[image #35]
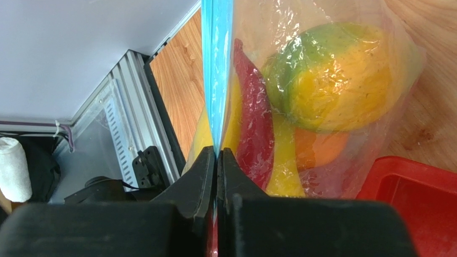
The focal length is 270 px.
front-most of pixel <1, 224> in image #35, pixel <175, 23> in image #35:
pixel <1, 224> in image #35
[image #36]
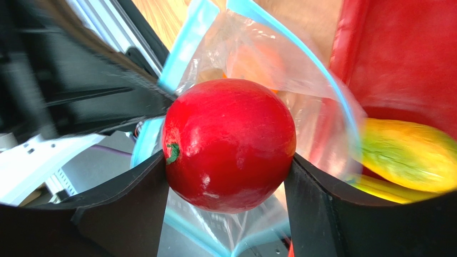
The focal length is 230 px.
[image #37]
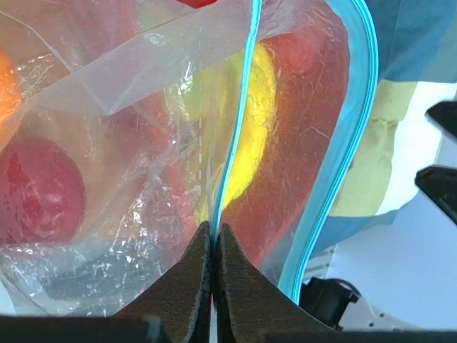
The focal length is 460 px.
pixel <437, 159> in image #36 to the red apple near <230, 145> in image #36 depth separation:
10cm
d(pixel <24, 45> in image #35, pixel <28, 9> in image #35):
8cm
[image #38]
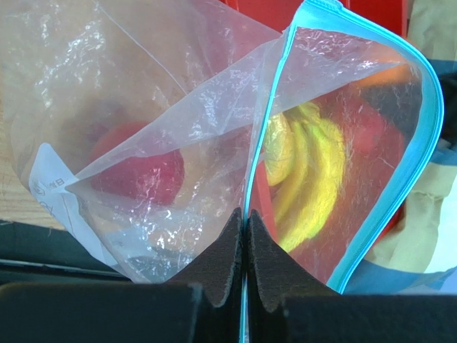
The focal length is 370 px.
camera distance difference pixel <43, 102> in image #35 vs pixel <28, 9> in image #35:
19cm
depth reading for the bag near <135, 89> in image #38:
30cm
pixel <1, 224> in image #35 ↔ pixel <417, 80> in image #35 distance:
34cm
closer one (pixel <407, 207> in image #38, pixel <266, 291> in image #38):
pixel <266, 291> in image #38
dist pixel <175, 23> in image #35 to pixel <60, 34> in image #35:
20cm
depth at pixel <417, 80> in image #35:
27cm
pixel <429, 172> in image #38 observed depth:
57cm
